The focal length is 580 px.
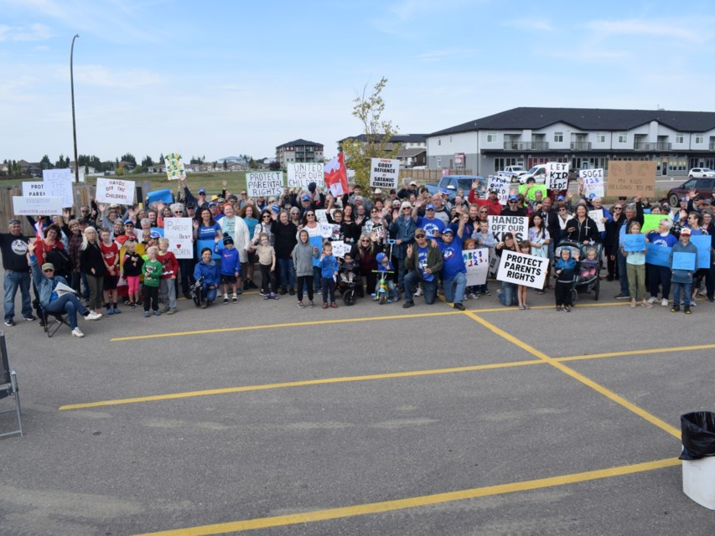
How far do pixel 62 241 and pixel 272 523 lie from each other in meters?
9.29

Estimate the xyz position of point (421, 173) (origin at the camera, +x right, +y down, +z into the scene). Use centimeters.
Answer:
(753, -1114, 6802)

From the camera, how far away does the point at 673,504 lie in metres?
4.87

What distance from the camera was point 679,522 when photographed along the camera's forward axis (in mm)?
4613

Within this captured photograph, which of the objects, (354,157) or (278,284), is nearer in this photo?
(278,284)

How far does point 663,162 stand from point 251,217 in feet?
259

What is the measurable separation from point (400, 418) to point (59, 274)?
7.99m

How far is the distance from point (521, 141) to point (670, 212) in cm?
6670

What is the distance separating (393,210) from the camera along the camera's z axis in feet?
45.3

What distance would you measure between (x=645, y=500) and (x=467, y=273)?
7.86 metres

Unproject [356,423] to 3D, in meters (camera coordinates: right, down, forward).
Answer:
(-0.01, 1.74, 6.48)

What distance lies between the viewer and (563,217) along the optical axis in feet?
43.2

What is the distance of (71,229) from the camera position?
38.9 feet

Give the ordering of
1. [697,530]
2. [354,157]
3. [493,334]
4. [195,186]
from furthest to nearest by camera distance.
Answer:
[195,186]
[354,157]
[493,334]
[697,530]

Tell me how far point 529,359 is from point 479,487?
3.69 metres

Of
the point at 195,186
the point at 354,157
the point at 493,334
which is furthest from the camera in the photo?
the point at 195,186

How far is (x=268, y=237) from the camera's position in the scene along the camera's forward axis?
12.7 meters

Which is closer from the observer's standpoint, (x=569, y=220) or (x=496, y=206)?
(x=569, y=220)

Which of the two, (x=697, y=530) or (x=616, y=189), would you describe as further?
(x=616, y=189)

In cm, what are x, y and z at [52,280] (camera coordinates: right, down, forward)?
(-550, 22, 1049)

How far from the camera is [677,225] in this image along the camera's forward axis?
12.5 m

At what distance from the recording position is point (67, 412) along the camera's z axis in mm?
6996

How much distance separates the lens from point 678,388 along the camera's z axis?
7286 mm
